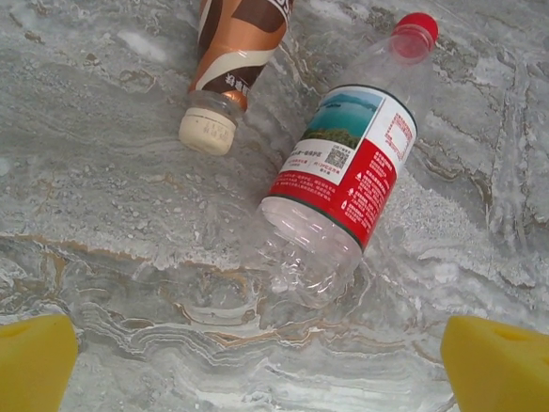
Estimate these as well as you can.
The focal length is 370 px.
Panning which way, right or left, would bring the red cap at (415, 28) through the centre of the view before it exits? Format: JSON
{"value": "right"}

After a quarter turn clockwise, is the red cap at (415, 28) below or above the brown-labelled bottle at (245, 17)? Format: JSON
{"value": "below"}

